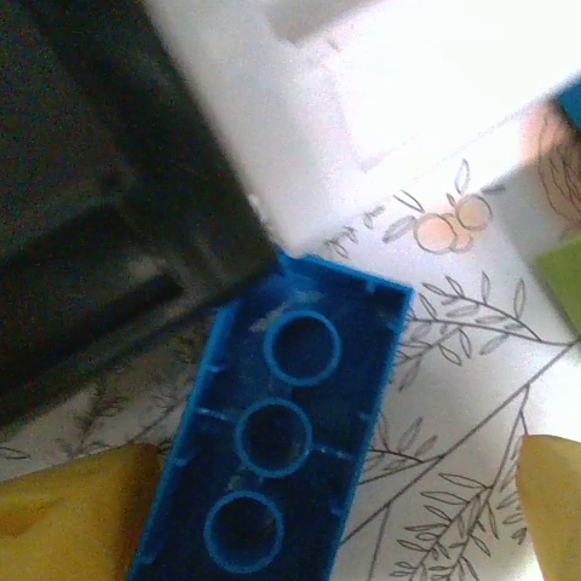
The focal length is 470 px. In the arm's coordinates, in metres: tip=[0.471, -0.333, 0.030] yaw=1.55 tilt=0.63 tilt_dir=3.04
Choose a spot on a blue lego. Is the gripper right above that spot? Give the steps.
Blue lego: pixel (283, 436)
Going straight down, the gripper lands at: (338, 463)
Error right in the picture ≈ -0.011 m
Error up in the picture ≈ 0.005 m
Picture right, in the arm's axes = (cos(yaw), sin(yaw)) = (cos(1.55), sin(1.55)) = (0.021, 1.000)
Picture up, in the arm's axes = (-sin(yaw), cos(yaw)) = (-1.000, 0.021)
Move = error right · picture right + error up · picture up = -0.011 · (0.021, 1.000) + 0.005 · (-1.000, 0.021) = (-0.005, -0.011) m
New position = tip + move = (0.471, -0.333) + (-0.005, -0.011) = (0.466, -0.344) m
Length of the move = √((-0.005)² + (-0.011)²) = 0.012 m
Lined up (within 0.02 m)? 0.012 < 0.02, so yes
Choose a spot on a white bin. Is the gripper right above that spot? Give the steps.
White bin: pixel (421, 73)
Going straight down, the gripper lands at: (338, 463)
Error right in the picture ≈ 0.011 m
Error up in the picture ≈ 0.061 m
Picture right, in the arm's axes = (cos(yaw), sin(yaw)) = (cos(1.55), sin(1.55)) = (0.021, 1.000)
Picture up, in the arm's axes = (-sin(yaw), cos(yaw)) = (-1.000, 0.021)
Move = error right · picture right + error up · picture up = 0.011 · (0.021, 1.000) + 0.061 · (-1.000, 0.021) = (-0.061, 0.012) m
New position = tip + move = (0.471, -0.333) + (-0.061, 0.012) = (0.410, -0.321) m
Length of the move = √((-0.061)² + 0.012²) = 0.062 m
Lined up (within 0.02 m)? 0.062 ≥ 0.02, so no
